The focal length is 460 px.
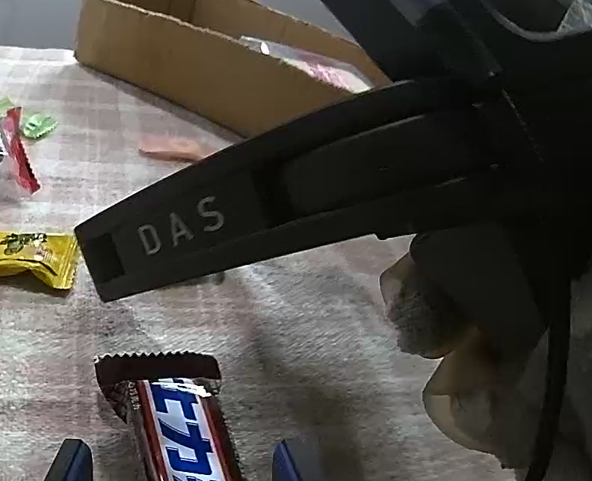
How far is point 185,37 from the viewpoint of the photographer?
268 mm

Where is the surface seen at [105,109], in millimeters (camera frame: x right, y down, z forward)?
(-117, -89, 273)

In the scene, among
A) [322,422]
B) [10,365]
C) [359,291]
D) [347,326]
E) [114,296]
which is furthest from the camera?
[359,291]

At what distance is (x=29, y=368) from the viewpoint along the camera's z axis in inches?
4.90

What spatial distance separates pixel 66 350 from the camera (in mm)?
135

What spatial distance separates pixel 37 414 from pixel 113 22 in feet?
0.892

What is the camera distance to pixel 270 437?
0.466 feet

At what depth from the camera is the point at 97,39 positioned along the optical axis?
296 millimetres

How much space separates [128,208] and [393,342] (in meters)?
0.150

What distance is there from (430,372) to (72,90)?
280 millimetres

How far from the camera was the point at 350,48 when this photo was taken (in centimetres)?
39.8

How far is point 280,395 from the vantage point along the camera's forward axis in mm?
157

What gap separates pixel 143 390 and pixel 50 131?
0.187m

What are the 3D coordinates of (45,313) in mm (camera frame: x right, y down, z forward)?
(-87, 24, 142)

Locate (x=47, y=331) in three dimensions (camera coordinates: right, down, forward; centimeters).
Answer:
(-8.4, 2.9, 13.8)

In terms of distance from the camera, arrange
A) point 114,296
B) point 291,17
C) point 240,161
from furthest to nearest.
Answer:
1. point 291,17
2. point 114,296
3. point 240,161

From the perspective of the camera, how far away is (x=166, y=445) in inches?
4.18

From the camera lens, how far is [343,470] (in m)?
0.143

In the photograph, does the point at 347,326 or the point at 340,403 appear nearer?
the point at 340,403

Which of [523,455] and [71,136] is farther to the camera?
[71,136]

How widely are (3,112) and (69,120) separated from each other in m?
0.042

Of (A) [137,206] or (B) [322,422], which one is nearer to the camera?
(A) [137,206]

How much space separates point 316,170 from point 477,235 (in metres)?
0.031
